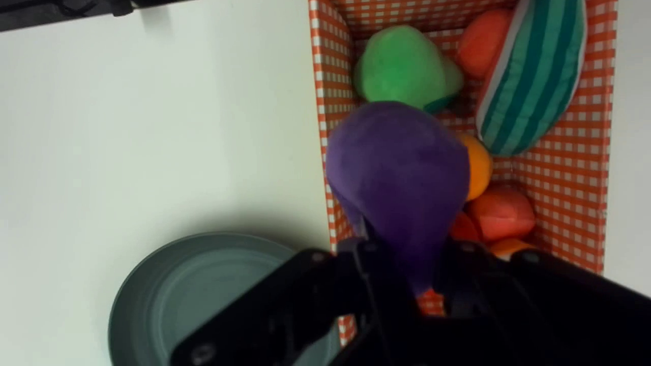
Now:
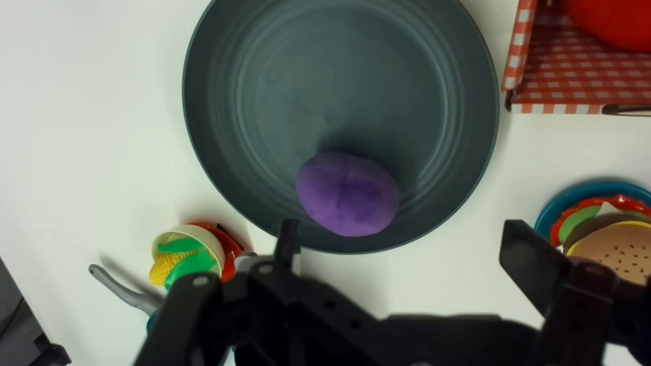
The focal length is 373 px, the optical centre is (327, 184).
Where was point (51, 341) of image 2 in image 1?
out of view
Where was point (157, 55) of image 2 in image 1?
[88, 299]
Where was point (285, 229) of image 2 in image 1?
on the gripper
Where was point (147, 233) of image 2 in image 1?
out of view
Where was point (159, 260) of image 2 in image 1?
out of view
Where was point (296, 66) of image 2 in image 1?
[206, 301]
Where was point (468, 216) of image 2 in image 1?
out of view
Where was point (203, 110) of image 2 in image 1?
[127, 346]
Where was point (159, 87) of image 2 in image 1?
[89, 324]
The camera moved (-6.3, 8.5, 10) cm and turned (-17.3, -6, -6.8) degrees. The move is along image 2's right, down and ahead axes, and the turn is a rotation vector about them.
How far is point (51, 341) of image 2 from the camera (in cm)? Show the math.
Match in image 1: out of view, so can't triangulate
Depth ≈ 62.3 cm
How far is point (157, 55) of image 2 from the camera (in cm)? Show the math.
Match in image 1: (88, 299)
Lens distortion: small
Corrected for the turn = (88, 299) rotated by (17.3, 6, 6.8) degrees = (142, 156)
Parallax in y = 156 − 55 = 101 px
Pixels from centre = 156 − 184 = -28 px
Depth = (focal length × move down − pixels from centre × move ahead) ÷ parallax = (373 × 8.5 − (-28) × 10) ÷ 101 = (3170.5 − (-280)) ÷ 101 = 3450.5 ÷ 101 = 34.2 cm
